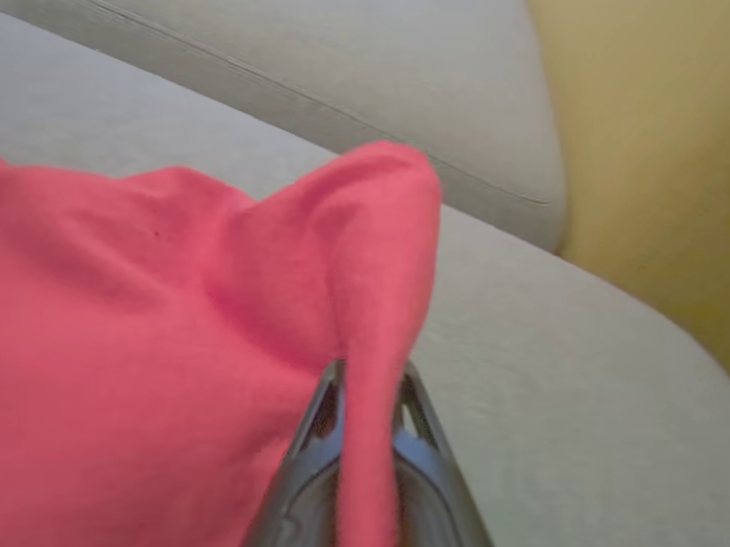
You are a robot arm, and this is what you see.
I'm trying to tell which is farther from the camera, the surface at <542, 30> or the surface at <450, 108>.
the surface at <542, 30>
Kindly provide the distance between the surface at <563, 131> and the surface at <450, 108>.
~20.5 cm
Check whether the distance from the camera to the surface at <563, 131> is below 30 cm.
no
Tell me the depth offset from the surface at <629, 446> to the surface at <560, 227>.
~27.6 cm
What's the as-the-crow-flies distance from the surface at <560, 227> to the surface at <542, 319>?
~25.0 cm
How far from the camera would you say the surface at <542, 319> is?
~30.0 cm
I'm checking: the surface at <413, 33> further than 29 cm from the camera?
yes
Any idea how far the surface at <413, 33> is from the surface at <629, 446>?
~49.7 cm
